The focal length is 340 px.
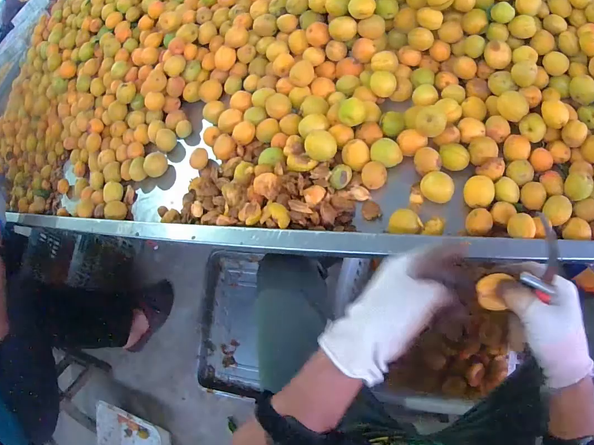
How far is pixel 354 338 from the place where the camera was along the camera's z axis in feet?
0.845

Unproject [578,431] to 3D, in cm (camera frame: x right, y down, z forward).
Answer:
(24.0, 20.2, 19.1)

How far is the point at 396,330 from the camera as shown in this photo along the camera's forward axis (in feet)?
0.835

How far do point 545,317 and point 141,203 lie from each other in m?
0.623

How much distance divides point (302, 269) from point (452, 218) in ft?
0.727

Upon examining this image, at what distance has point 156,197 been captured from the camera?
22.79 inches

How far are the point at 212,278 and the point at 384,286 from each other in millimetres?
711

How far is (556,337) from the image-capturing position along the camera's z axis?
0.744 ft

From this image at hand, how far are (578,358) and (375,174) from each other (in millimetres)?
333

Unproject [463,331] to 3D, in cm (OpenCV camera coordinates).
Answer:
(29.8, 20.6, 55.4)

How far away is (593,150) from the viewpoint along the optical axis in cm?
34.5

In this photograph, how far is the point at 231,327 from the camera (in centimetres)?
84.8

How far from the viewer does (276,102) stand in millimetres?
534

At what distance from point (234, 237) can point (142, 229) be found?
0.570 ft

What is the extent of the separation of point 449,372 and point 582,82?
0.540m

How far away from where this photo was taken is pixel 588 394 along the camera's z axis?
19.7 cm

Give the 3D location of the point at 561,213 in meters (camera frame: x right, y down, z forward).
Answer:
(0.337, -0.013, 0.346)

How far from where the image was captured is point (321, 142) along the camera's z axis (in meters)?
0.463
